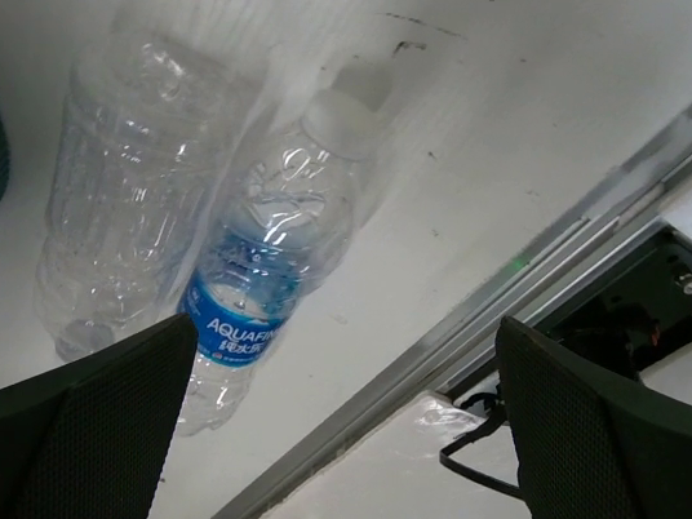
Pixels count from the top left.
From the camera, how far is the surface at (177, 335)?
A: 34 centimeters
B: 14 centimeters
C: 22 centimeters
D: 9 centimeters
B
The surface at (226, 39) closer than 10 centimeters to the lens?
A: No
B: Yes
A
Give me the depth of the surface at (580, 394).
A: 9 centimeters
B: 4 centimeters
A
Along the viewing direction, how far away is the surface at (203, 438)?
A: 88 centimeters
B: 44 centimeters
B
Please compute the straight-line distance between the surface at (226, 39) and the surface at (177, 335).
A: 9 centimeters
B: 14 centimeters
B
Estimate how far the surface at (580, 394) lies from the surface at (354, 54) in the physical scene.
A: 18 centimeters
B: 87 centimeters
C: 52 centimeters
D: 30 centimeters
A
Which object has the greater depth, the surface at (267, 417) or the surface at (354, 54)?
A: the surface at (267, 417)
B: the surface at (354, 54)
A
